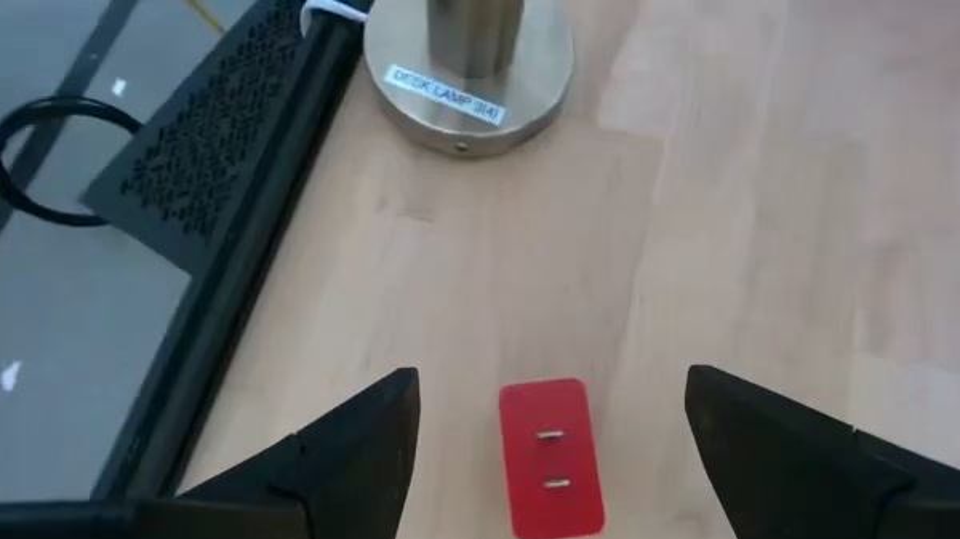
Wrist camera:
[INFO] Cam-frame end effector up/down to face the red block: down
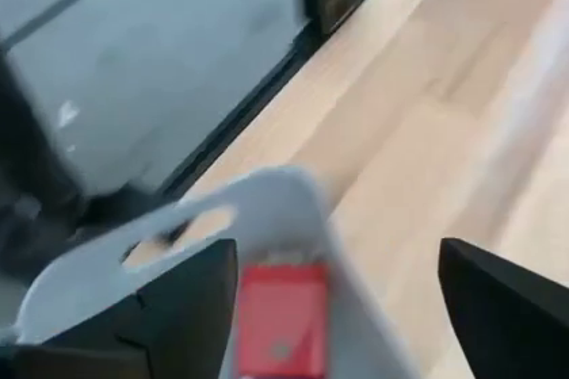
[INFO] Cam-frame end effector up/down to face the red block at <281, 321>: down
